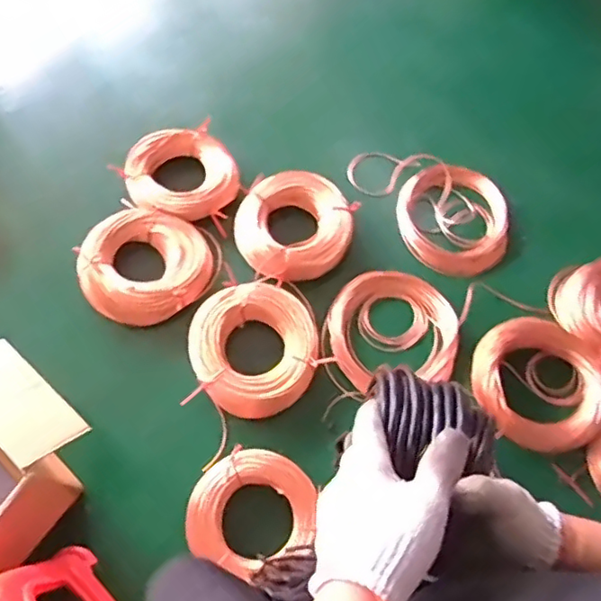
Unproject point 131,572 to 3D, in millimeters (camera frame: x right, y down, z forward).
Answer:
(-408, 658, 1422)

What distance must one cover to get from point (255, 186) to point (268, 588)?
1174 mm

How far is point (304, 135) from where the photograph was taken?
2.589m

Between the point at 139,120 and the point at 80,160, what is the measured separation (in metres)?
0.254

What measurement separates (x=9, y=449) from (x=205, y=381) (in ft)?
1.630

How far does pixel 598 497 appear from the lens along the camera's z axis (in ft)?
4.773

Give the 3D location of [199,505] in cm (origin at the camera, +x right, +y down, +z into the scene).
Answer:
(-24.7, 50.0, 143.6)

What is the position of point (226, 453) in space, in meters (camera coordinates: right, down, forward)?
(-0.196, 0.405, 1.554)

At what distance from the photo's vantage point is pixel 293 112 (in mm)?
2537

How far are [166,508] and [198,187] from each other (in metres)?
0.965

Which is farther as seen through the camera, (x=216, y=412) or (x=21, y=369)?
(x=216, y=412)

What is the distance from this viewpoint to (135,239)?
5.776ft

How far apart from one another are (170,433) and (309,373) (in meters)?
0.406

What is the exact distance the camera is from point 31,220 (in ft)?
6.047

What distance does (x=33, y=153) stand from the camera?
1.962 meters

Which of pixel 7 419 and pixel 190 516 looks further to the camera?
pixel 190 516

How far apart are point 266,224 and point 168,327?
16.71 inches

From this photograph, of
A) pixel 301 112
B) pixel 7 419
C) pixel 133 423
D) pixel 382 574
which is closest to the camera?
pixel 382 574

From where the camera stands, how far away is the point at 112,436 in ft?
5.083

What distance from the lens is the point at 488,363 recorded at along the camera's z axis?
5.122 ft

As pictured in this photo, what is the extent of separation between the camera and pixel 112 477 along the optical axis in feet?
4.971

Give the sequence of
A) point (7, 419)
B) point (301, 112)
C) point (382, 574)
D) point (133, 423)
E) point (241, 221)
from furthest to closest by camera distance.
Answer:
point (301, 112) > point (241, 221) > point (133, 423) > point (7, 419) > point (382, 574)

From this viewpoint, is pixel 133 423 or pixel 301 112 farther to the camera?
pixel 301 112
